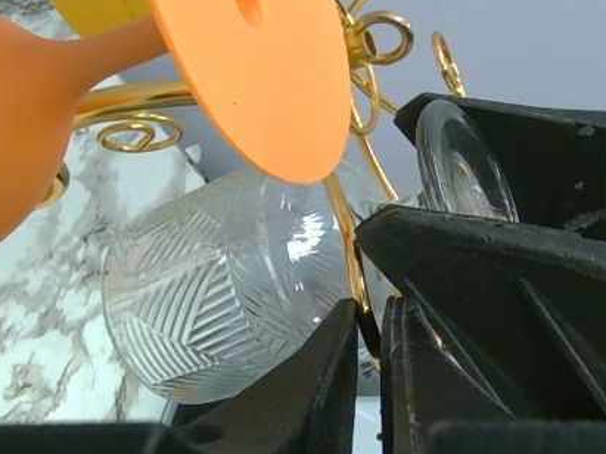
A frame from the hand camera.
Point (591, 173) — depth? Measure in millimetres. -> Roughly 185 mm from the viewpoint.
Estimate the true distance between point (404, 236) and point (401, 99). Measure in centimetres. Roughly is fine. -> They're about 51 cm apart.
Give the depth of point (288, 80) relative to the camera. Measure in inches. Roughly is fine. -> 5 in or so.
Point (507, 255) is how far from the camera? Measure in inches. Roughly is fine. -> 5 in, roughly.
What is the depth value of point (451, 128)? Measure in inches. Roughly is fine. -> That's 7 in.
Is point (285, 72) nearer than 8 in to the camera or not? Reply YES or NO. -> YES
